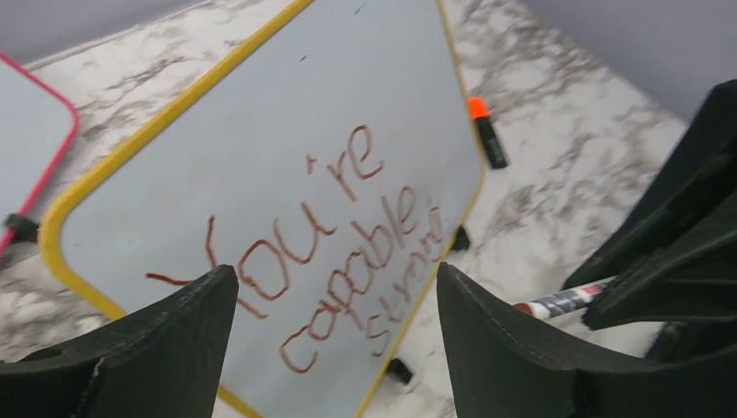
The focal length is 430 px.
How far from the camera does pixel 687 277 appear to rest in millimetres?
194

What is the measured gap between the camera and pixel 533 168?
553 millimetres

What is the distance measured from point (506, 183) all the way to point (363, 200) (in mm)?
278

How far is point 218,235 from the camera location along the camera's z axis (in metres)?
0.224

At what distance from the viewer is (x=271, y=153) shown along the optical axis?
0.247m

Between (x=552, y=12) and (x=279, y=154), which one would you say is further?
(x=552, y=12)

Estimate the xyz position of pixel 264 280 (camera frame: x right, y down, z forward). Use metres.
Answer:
(-0.062, 0.043, 0.253)

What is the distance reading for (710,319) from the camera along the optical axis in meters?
0.206

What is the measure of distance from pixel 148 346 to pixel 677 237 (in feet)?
0.767

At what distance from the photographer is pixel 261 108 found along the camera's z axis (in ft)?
0.783

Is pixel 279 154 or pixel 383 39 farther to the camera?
pixel 383 39

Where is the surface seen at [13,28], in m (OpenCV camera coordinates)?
(-0.401, -0.204, 0.468)

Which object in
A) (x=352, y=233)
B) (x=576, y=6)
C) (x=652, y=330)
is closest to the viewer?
(x=352, y=233)

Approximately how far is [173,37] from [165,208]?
1.498 ft

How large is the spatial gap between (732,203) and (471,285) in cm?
14.4

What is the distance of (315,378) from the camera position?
29.9 cm

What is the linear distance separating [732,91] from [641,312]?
0.107 metres

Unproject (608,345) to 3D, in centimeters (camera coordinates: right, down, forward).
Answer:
(25.2, 14.3, 44.7)

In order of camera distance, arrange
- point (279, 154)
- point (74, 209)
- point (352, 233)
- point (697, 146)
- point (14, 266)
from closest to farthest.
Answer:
point (74, 209) → point (697, 146) → point (279, 154) → point (352, 233) → point (14, 266)

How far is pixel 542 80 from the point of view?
646 mm

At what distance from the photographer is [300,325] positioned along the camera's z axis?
0.281m

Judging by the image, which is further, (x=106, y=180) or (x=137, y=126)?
(x=137, y=126)

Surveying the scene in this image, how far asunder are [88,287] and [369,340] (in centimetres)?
22.4
